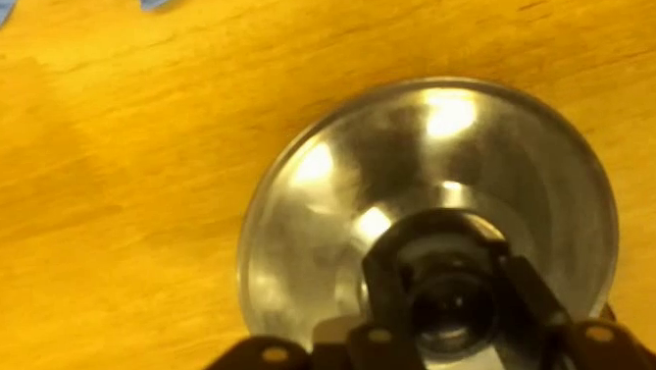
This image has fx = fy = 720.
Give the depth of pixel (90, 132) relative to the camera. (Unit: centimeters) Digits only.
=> 30.8
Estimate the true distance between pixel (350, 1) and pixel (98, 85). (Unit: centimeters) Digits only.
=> 10.9
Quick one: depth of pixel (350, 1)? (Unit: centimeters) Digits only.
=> 29.3
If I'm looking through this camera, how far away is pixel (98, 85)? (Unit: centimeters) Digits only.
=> 30.0
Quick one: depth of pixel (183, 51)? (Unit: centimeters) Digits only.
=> 29.7
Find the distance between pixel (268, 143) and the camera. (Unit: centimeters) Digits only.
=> 31.7
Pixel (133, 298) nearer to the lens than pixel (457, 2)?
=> No.
